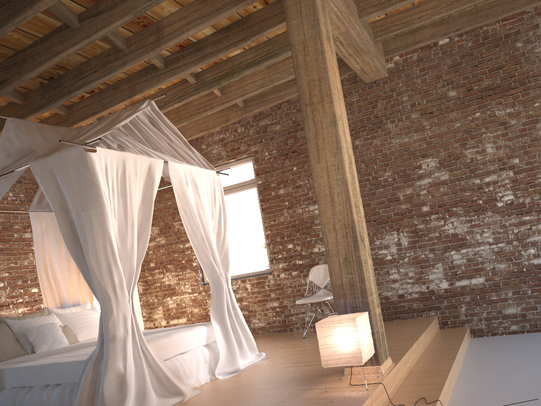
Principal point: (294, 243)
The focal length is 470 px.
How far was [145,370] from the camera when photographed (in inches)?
140

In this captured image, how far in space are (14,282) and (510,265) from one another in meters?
6.53

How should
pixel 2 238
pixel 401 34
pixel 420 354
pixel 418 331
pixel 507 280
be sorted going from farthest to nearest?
pixel 2 238 > pixel 401 34 > pixel 507 280 > pixel 418 331 > pixel 420 354

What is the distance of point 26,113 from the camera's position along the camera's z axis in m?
5.46

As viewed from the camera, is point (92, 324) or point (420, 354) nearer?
point (420, 354)

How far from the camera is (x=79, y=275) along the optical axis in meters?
5.97

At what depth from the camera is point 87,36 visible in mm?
4220

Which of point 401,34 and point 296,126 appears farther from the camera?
point 296,126

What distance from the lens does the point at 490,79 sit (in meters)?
5.57

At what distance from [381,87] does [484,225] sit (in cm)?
222

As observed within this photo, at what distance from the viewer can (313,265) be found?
658 centimetres

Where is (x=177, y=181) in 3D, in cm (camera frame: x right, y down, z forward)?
(-111, -59, 444)

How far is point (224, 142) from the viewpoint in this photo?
7.16 meters

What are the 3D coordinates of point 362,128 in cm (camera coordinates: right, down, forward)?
(91, -154, 624)

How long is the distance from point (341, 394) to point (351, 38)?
3507mm

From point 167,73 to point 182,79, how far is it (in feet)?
2.15

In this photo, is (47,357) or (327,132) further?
(47,357)

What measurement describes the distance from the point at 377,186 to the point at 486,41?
83.8 inches

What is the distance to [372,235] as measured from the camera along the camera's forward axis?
6.21m

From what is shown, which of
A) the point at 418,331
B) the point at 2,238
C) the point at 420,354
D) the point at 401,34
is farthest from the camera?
the point at 2,238

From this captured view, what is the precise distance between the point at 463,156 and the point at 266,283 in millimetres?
3205

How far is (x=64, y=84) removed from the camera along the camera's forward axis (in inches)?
204

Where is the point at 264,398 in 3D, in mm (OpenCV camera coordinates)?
(-206, 1142, 3424)
